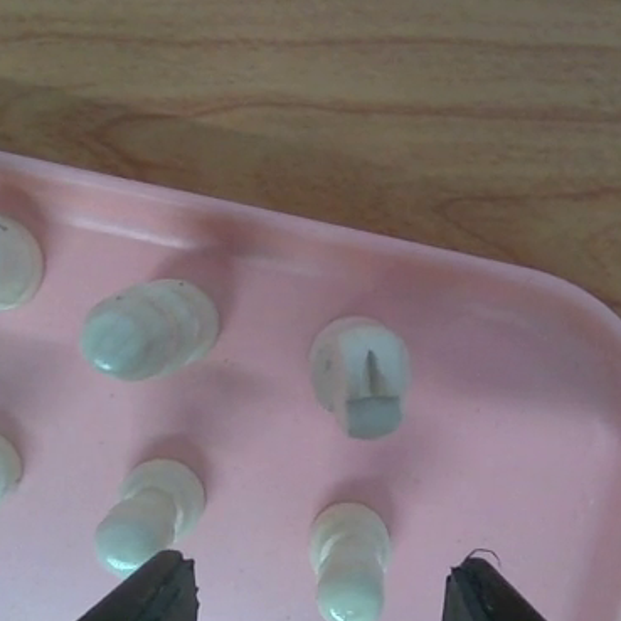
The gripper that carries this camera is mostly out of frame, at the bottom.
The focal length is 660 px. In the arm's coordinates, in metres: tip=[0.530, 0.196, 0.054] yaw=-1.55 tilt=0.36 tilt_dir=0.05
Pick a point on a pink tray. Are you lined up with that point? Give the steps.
Pink tray: pixel (529, 453)
Spot straight below the gripper: (327, 553)
Gap right in the picture ≈ 0.038 m
Gap up in the picture ≈ 0.012 m
Picture right, in the arm's axes = (cos(yaw), sin(yaw)) = (cos(-1.55), sin(-1.55)) = (0.021, -1.000)
Picture up, in the arm's axes = (-sin(yaw), cos(yaw)) = (1.000, 0.021)
Move = gap right · picture right + gap up · picture up = 0.038 · (0.021, -1.000) + 0.012 · (1.000, 0.021) = (0.013, -0.038) m
Target = tip + move = (0.530, 0.196) + (0.013, -0.038) = (0.543, 0.158) m
Distance to move = √(0.013² + (-0.038)²) = 0.040 m
Lined up (within 0.02 m)? 0.040 ≥ 0.02, so no
